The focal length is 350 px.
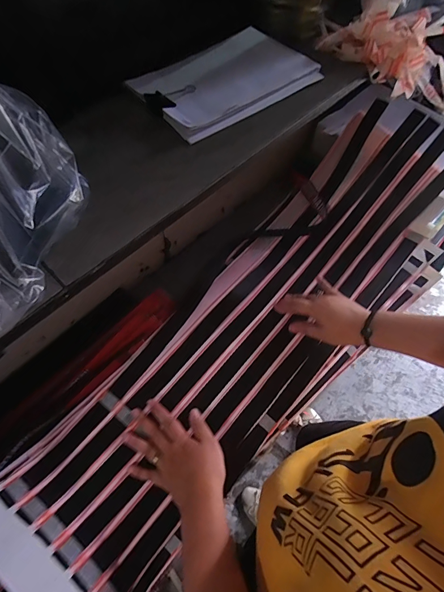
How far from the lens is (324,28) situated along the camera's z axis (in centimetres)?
50.0

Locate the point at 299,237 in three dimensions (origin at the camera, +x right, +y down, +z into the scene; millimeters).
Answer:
(146, -109, 666)

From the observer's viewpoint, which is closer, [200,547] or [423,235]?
[200,547]

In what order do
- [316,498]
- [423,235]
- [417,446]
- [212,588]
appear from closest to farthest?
[417,446]
[316,498]
[212,588]
[423,235]

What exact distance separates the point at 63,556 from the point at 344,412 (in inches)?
42.22

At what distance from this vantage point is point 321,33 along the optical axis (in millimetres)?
506

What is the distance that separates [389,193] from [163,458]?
1.930 feet

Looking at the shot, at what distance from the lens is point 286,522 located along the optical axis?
0.993ft

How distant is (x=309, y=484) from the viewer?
1.110 ft

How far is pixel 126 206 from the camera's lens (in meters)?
0.363

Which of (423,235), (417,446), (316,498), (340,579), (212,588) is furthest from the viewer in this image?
(423,235)

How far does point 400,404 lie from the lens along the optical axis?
132.1 centimetres

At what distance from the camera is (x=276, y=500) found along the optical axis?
359mm

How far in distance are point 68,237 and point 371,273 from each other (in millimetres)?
557

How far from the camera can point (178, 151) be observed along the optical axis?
40.8 cm

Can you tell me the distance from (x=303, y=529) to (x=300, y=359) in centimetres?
29.8

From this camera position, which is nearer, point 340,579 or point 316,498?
point 340,579

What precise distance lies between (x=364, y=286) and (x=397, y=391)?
0.853m

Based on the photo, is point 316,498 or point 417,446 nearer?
point 417,446

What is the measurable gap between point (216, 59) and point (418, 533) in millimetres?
571

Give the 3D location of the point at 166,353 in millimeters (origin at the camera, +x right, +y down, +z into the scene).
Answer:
(-90, 93, 571)

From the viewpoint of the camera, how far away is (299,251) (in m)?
0.660

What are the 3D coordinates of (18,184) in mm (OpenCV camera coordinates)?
(-158, -87, 276)
